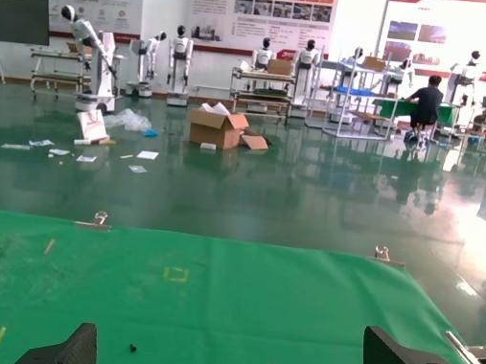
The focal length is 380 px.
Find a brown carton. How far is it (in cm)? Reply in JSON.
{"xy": [211, 127], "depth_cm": 419.6}
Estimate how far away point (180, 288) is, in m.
0.596
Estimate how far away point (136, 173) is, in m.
3.364
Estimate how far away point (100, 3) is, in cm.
695.4
